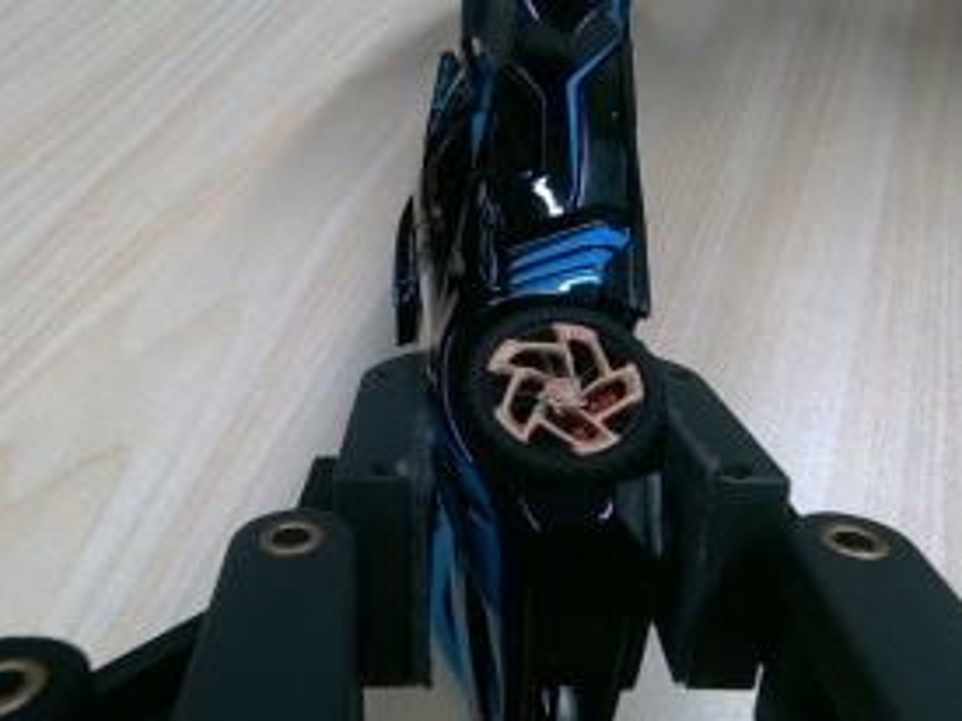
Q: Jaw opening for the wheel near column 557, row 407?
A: approximately 2 cm
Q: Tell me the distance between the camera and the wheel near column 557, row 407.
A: approximately 8 cm
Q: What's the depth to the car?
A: approximately 9 cm
